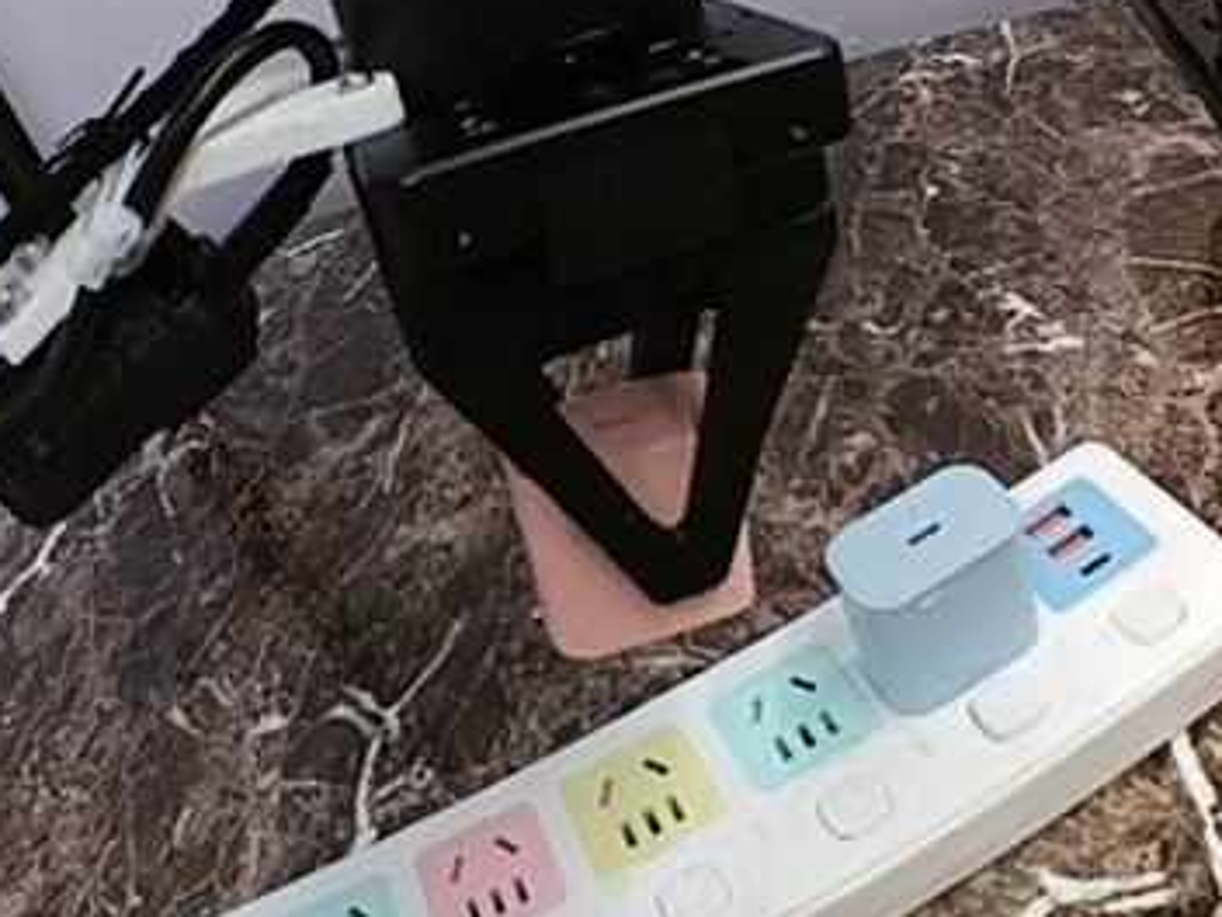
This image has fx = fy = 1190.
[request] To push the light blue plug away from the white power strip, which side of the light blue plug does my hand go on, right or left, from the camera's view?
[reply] Left
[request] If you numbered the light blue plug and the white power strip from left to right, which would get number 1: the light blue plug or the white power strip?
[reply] The white power strip
